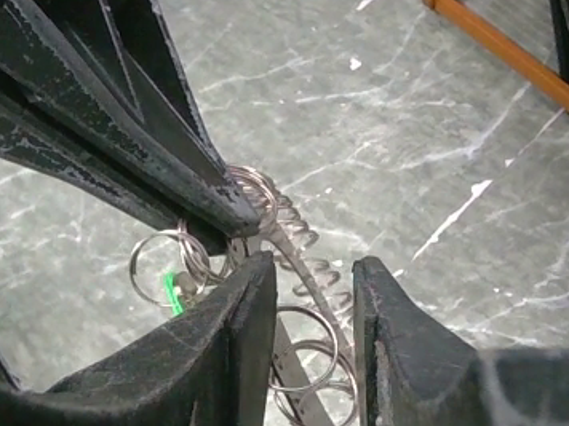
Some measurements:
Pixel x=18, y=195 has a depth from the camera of 0.665 m.
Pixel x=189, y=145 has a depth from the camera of 0.165 m.
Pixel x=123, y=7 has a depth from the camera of 0.182 m.
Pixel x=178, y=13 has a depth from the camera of 0.693 m.
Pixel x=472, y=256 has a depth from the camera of 0.531 m.
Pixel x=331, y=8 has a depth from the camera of 0.648 m.
